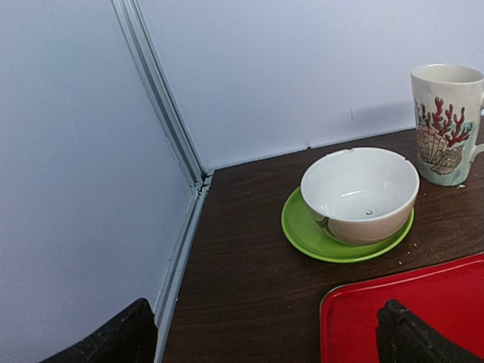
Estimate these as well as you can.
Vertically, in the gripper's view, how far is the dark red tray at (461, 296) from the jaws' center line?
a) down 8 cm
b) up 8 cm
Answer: a)
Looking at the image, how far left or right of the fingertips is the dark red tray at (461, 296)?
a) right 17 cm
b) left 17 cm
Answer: a)
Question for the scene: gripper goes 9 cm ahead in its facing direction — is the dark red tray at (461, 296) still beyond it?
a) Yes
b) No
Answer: b)
